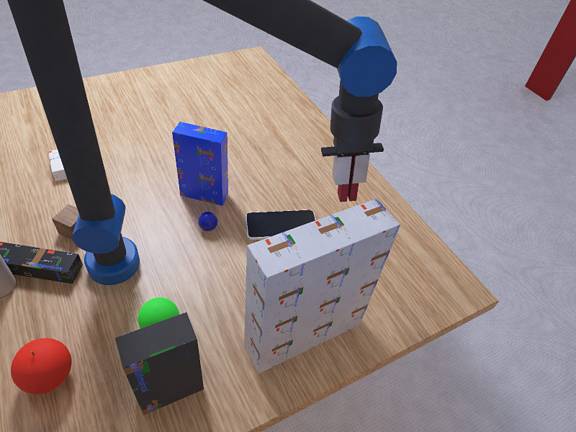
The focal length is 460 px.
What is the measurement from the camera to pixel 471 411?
1.39 m

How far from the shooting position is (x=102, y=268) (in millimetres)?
809

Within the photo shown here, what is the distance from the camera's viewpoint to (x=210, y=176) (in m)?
0.93

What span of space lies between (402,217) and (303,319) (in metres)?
0.43

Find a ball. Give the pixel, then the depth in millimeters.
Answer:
(207, 221), 902 millimeters

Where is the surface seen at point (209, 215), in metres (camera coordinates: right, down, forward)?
(-0.157, -0.001, 0.907)

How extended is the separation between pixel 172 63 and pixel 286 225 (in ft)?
2.32

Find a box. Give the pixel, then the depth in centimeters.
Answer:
(162,362), 59.3 centimeters

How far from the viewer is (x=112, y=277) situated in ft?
2.65

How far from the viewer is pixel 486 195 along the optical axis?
2.05 m

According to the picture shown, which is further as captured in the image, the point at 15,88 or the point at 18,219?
the point at 15,88

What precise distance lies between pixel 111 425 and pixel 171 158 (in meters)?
0.60

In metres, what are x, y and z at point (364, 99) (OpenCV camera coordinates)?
(0.102, -0.154, 0.604)

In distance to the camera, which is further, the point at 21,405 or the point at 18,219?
the point at 18,219

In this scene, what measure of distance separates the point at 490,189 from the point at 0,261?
1946 mm

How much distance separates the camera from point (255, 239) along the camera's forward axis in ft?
3.03

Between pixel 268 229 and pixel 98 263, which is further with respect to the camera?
pixel 268 229

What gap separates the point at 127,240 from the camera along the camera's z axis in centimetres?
85.4

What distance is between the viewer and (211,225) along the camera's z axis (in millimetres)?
906
